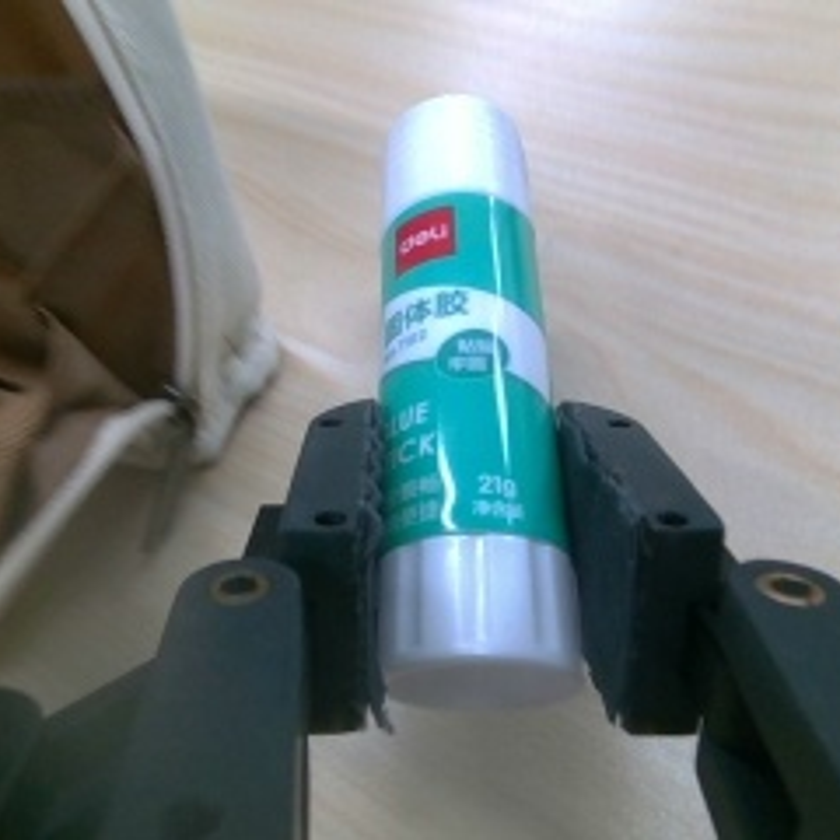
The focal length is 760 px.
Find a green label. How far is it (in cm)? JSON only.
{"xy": [467, 386], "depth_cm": 9.8}
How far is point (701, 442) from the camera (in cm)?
14.7
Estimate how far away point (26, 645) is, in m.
0.144
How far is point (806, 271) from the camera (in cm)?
16.6
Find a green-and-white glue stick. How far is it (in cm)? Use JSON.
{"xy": [477, 628], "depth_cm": 8.2}
